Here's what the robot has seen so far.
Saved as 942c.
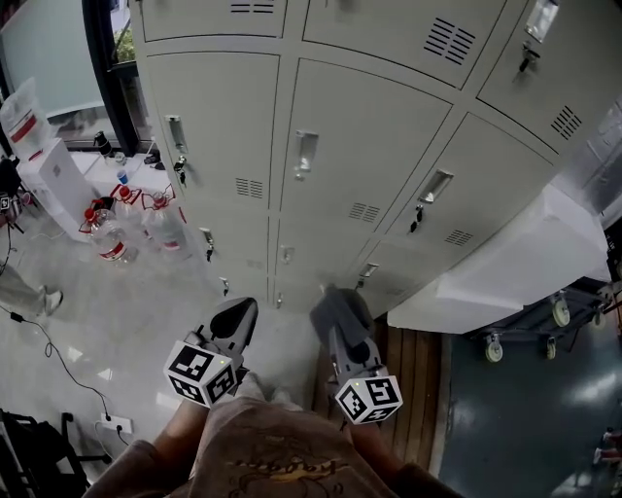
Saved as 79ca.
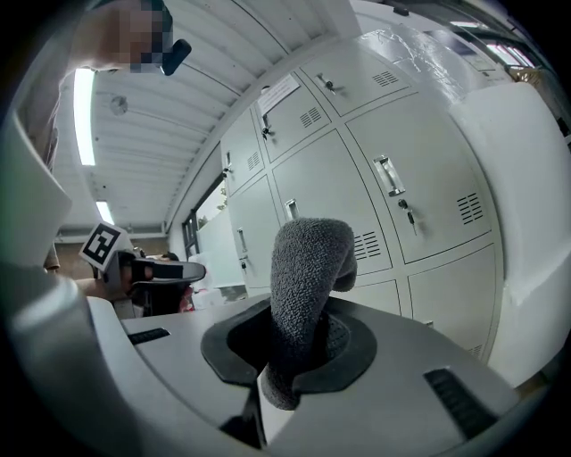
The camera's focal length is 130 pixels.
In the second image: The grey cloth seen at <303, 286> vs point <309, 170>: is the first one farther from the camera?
Nope.
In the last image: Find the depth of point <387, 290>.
About 280 mm.
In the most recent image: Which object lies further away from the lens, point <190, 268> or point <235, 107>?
Point <235, 107>.
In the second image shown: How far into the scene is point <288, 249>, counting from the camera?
About 75 mm.
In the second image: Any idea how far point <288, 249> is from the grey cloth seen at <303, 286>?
About 22 mm.
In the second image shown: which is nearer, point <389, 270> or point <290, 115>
Point <389, 270>.
